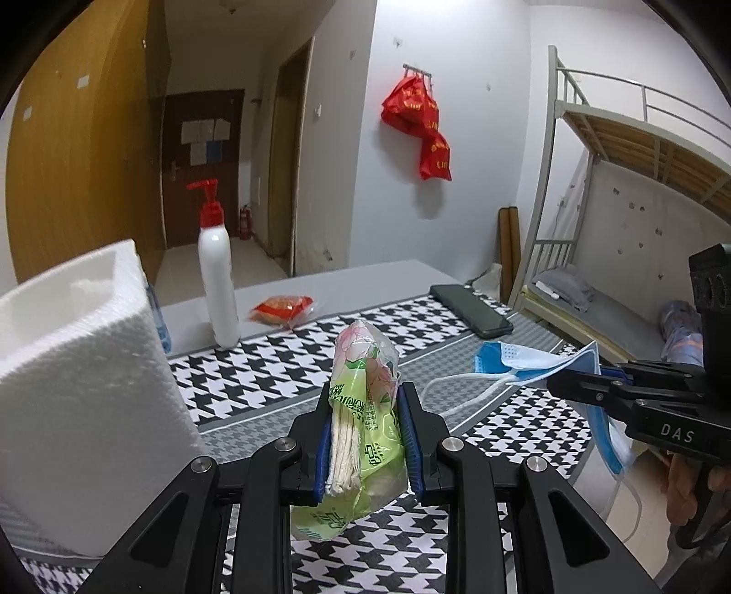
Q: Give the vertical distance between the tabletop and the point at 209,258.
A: It's 4.6 inches up.
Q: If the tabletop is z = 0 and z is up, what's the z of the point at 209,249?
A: Its height is 5.0 inches.
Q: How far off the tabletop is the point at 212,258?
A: It's 4.6 inches up.
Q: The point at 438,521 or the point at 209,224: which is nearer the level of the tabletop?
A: It's the point at 438,521.
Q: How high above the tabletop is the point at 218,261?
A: Its height is 4.5 inches.
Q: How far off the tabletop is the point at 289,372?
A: Its height is 0.0 inches.
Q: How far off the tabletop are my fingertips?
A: I'd estimate 4.5 inches.
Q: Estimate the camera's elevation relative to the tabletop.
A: It's 8.3 inches up.
